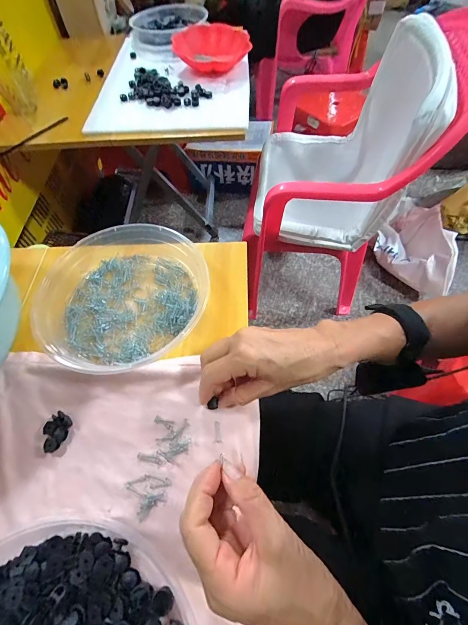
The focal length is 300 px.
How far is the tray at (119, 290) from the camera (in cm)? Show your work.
Endpoints: (33, 298), (208, 298)
Real size ≈ 21.9 cm
Size in the image = 208 - 33 = 175 px
Depth = focal length * real size / size in the image = 300 * 21.9 / 175 = 37.5 cm
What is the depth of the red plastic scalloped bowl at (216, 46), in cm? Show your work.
Endpoints: (171, 50), (251, 45)
Real size ≈ 21.3 cm
Size in the image = sqrt((251 - 171)^2 + (50 - 45)^2) = 80 px
Depth = focal length * real size / size in the image = 300 * 21.3 / 80 = 79.9 cm
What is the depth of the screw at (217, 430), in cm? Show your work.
Endpoints: (217, 421), (218, 443)
Real size ≈ 2.3 cm
Size in the image = sqrt((218 - 217)^2 + (443 - 421)^2) = 22 px
Depth = focal length * real size / size in the image = 300 * 2.3 / 22 = 31.4 cm
